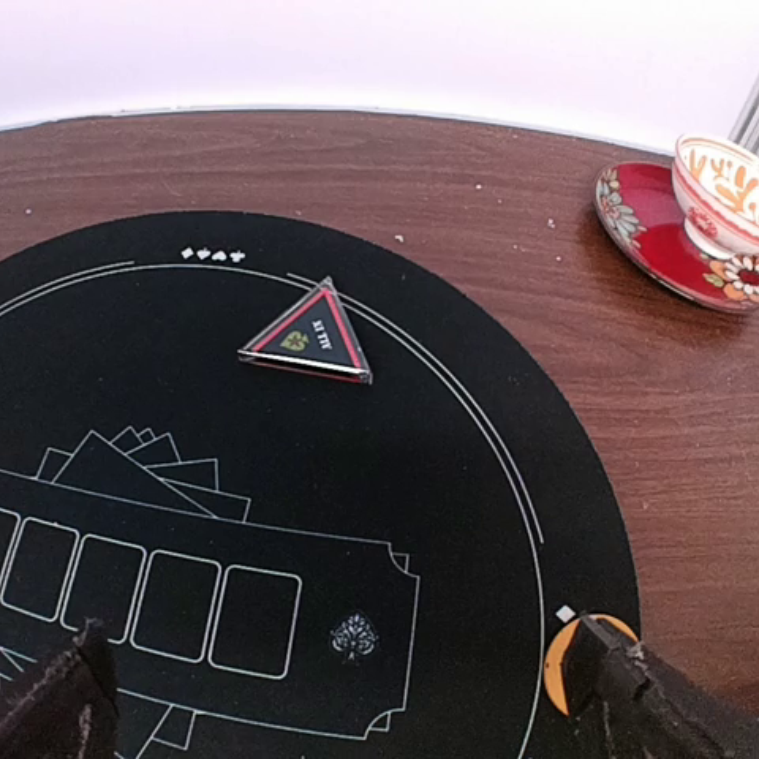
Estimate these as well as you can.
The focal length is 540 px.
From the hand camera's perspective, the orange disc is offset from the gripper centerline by 102 mm down.
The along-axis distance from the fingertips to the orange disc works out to 70 mm.
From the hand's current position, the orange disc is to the right.
